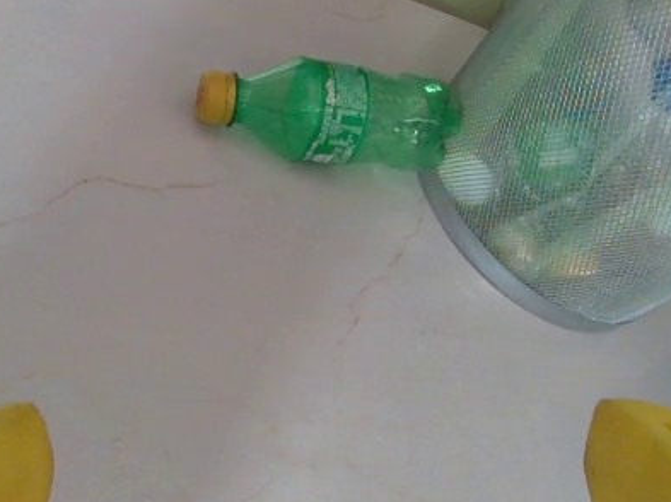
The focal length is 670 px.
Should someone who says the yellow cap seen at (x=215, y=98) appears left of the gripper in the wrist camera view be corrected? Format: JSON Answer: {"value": "no"}
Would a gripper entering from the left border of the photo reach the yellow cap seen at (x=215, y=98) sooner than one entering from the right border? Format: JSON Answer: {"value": "yes"}
